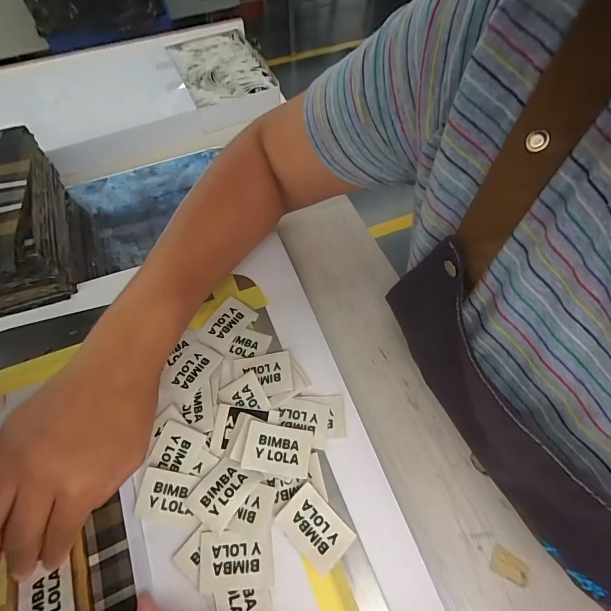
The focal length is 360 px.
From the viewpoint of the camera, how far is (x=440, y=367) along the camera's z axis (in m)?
0.264

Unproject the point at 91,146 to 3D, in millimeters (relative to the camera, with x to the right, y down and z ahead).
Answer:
(-262, -195, 444)

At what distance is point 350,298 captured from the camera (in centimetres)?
37.1

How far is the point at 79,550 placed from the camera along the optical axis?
245mm

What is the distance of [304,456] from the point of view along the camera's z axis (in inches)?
10.80

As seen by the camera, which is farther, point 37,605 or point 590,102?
point 37,605

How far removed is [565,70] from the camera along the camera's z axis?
0.175m

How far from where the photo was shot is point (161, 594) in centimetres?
23.9

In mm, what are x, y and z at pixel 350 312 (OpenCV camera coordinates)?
(46, 7, 365)

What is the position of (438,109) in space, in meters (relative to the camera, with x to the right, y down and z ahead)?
(0.082, -0.121, 0.224)

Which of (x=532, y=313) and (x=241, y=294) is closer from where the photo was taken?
(x=532, y=313)

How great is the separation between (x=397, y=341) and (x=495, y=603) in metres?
0.203

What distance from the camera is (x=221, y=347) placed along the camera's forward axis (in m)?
0.320

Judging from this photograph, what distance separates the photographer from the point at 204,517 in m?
0.255

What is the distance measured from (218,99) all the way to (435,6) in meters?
0.342

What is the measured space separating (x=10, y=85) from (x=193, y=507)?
0.546 m

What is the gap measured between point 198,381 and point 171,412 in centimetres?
3.1

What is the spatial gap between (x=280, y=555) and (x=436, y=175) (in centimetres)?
27.4

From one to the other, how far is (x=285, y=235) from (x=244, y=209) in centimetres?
9.7

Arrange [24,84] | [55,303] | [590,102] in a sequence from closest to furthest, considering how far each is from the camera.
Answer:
[590,102] < [55,303] < [24,84]

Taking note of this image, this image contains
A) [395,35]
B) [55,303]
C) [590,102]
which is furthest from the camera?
[55,303]

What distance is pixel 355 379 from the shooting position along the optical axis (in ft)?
1.083

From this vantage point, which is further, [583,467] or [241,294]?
[241,294]
